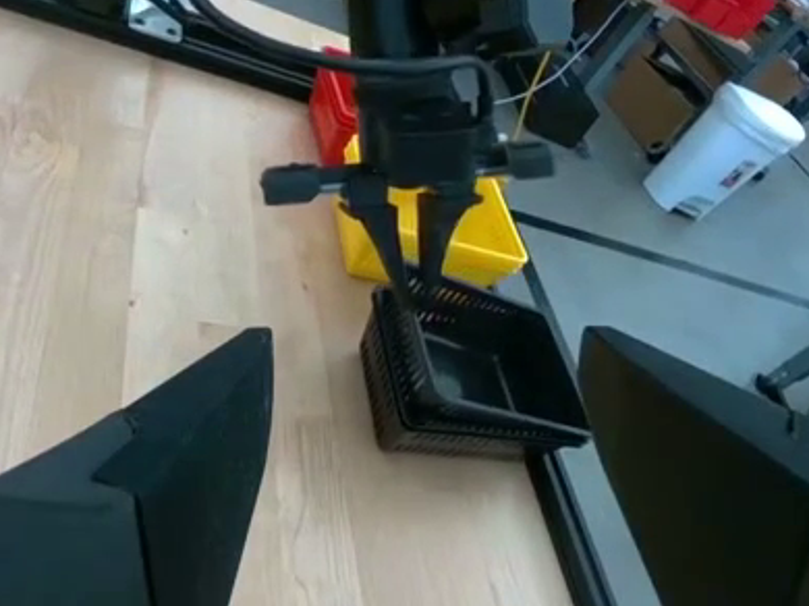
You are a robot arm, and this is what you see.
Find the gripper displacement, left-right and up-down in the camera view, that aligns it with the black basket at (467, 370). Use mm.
right 71 and down 230
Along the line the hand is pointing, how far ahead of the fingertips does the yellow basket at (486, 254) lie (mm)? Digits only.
411
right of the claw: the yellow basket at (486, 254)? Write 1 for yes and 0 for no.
1
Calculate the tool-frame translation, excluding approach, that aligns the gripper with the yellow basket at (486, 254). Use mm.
right 88 and down 149
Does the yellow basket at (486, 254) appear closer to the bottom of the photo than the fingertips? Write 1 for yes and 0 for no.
0
